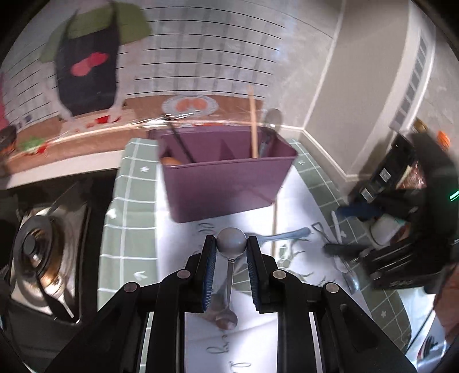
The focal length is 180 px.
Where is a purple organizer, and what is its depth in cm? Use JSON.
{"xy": [225, 182], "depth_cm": 21.8}
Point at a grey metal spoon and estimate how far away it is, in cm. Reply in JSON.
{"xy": [300, 233], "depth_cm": 27.5}
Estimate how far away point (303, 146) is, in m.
0.431
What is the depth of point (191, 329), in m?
0.154
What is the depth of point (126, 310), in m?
0.048
